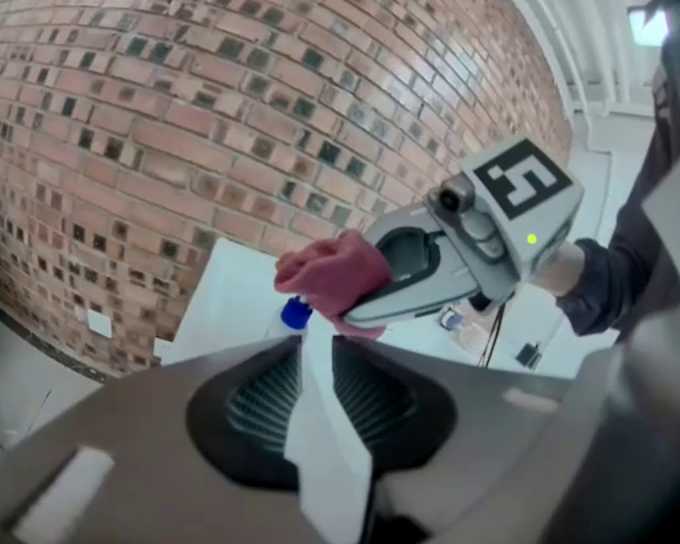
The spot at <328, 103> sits 36.4 centimeters from the camera.
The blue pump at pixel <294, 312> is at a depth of 20.5 centimeters.
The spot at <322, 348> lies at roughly 37.9 centimeters from the camera.
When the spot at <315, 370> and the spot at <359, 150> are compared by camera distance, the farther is the spot at <359, 150>.
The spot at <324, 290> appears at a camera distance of 13.5 centimeters.
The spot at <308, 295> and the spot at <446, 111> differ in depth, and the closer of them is the spot at <308, 295>.
